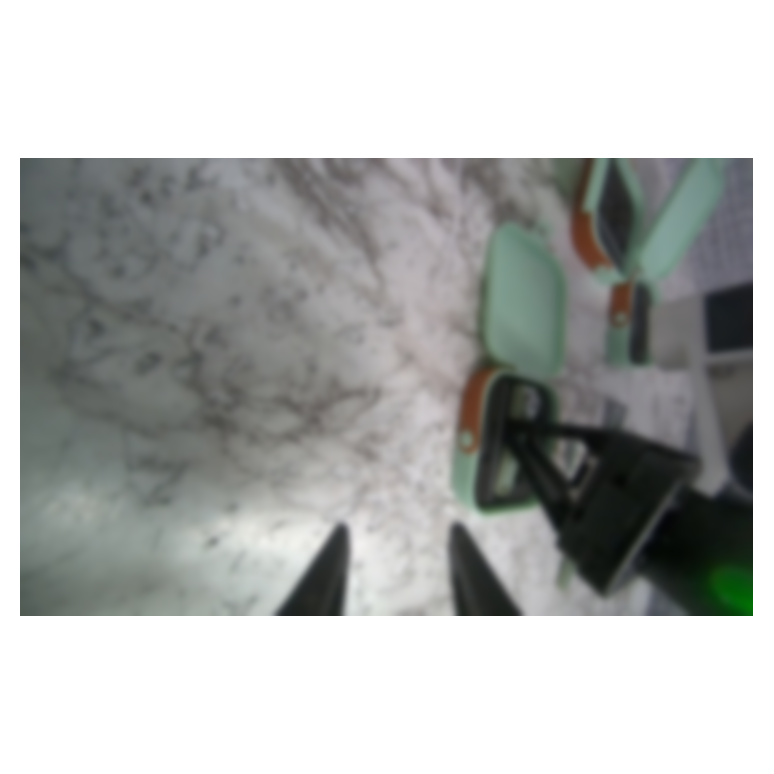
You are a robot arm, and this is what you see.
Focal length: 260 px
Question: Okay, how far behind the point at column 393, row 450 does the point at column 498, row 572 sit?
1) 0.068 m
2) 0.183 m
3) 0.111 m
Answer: 1

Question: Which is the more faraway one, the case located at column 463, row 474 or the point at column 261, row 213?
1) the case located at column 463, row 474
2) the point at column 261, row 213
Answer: 1

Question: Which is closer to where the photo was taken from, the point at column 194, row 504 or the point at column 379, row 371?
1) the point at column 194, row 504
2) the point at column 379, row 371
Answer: 1

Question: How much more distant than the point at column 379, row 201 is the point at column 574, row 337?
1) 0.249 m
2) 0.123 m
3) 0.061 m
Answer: 2

